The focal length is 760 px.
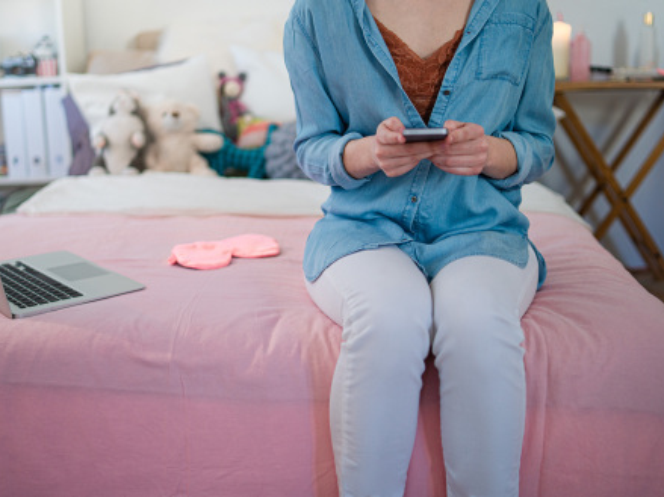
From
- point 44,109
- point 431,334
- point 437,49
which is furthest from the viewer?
point 44,109

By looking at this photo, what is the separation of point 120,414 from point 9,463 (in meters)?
0.18

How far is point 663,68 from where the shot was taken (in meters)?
2.88

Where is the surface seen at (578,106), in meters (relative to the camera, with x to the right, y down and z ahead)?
(0.95, -0.55, 2.97)

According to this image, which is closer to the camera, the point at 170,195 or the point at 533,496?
the point at 533,496

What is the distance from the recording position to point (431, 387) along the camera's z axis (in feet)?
3.39

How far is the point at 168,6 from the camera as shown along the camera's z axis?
2907 mm

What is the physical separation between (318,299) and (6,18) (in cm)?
233

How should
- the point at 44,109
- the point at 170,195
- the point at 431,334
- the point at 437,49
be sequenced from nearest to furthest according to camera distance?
1. the point at 431,334
2. the point at 437,49
3. the point at 170,195
4. the point at 44,109

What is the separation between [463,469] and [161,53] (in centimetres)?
223

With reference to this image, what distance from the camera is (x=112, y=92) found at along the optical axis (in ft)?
7.97

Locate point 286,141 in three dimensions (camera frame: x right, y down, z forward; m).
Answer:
(-0.14, -0.33, 2.33)

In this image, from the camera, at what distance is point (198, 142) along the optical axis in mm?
2399

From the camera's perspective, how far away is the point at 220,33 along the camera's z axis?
2772 mm

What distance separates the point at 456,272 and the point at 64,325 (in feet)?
1.95

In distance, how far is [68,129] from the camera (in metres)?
2.52

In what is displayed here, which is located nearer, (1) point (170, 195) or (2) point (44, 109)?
(1) point (170, 195)

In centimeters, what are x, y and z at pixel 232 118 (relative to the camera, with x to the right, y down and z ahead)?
(-34, -44, 253)

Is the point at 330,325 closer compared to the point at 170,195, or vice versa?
the point at 330,325

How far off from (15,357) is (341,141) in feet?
1.93

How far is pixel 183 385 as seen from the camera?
1078mm

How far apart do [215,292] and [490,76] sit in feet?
1.87

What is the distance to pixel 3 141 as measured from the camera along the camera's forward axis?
296cm
